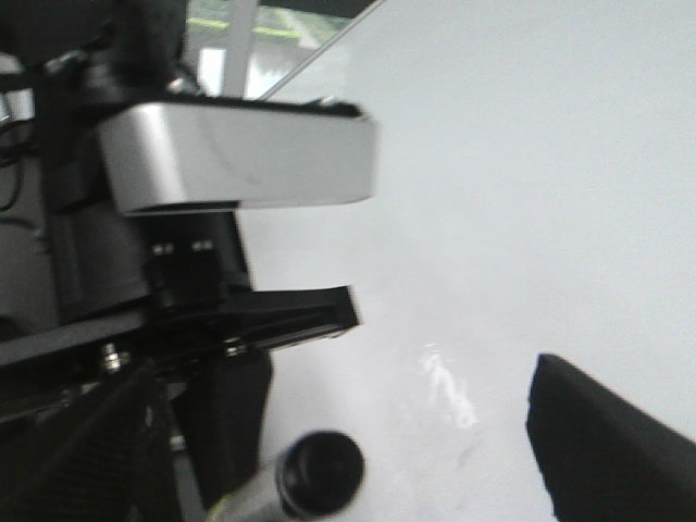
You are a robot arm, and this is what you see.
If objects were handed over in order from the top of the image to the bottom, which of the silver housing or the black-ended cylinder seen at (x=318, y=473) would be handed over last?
The black-ended cylinder
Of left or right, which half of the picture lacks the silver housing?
Right
